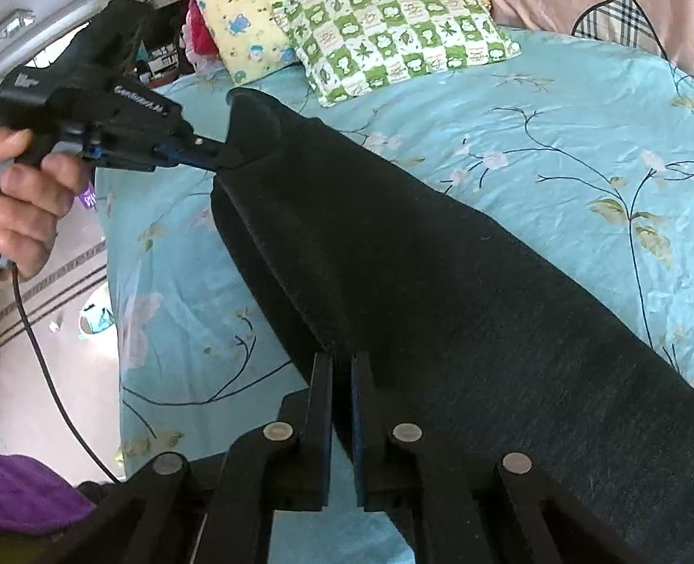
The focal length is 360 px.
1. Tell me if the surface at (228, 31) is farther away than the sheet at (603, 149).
Yes
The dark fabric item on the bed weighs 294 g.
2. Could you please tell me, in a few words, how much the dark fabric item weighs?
294 g
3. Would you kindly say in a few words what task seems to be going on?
Handling or folding dark clothing
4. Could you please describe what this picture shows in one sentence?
A dark piece of fabric, possibly a pair of pants, lies on a bed with a light blue floral sheet while a hand-held gripper holds one end of it and another gripper's jaws are seen at the bottom of the view.
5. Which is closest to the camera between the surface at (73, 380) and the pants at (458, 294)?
I'd say the pants at (458, 294).
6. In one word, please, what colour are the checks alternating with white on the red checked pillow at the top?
Green
